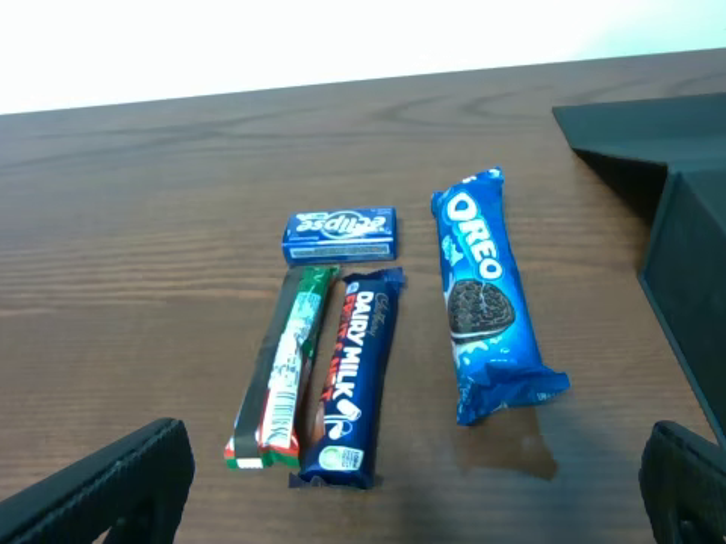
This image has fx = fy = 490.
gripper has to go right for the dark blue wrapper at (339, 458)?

No.

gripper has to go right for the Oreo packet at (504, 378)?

Yes.

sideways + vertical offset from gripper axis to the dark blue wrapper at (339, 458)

Left: 3.3 cm / down: 10.3 cm.

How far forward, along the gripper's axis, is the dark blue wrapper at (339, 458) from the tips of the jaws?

9.3 cm.

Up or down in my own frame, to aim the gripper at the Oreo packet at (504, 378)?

Down.

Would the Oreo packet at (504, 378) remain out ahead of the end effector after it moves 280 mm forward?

No.

